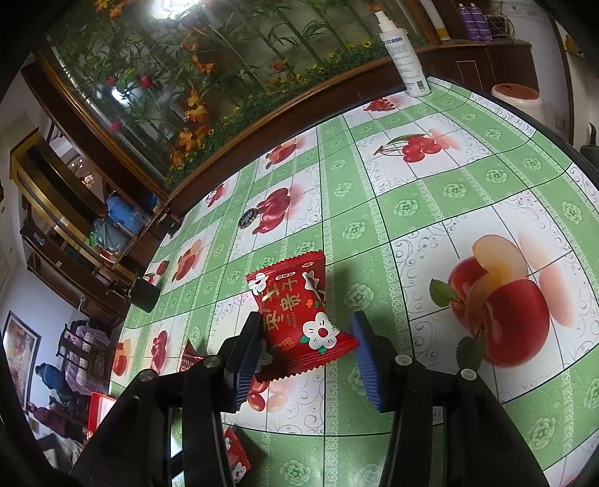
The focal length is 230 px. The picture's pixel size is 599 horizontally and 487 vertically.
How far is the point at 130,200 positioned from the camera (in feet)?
4.027

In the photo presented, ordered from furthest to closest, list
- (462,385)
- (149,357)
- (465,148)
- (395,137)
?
(149,357) > (395,137) > (465,148) > (462,385)

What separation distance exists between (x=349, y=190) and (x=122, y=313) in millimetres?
4063

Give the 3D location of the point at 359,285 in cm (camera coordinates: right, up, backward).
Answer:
(4.0, -2.0, -16.9)

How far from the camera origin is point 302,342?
10.6 cm

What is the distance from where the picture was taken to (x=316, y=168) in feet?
1.029

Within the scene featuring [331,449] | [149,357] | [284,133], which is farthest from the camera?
[284,133]

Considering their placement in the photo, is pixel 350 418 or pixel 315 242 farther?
pixel 315 242

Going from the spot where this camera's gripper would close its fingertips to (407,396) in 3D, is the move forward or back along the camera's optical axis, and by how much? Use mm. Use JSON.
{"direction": "back", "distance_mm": 71}

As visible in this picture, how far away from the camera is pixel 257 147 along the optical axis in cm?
105.1

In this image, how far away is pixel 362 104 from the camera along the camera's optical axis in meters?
0.384

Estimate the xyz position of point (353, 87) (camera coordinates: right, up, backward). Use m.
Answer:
(0.217, 0.776, -0.819)

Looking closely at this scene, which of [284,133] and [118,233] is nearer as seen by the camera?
[284,133]

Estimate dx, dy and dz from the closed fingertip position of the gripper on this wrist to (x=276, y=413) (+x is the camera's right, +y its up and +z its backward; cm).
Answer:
(-2.3, -7.7, -1.1)

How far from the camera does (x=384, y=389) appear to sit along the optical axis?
68 mm

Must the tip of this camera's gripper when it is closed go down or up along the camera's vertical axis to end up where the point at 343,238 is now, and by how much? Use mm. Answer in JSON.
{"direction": "up", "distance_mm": 54}

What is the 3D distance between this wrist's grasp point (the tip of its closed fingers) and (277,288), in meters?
0.026

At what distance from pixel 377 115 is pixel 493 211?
0.281m

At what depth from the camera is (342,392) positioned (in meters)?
0.128

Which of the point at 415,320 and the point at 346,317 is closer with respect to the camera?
the point at 415,320

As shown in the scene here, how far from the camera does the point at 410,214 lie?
17.8 centimetres

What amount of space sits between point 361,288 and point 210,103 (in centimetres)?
122.6

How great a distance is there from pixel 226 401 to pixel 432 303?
127 millimetres

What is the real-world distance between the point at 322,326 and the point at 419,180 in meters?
0.170

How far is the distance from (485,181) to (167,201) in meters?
1.556

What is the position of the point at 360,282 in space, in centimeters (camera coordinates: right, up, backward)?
(4.1, -1.8, -17.0)

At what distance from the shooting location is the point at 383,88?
80.9 cm
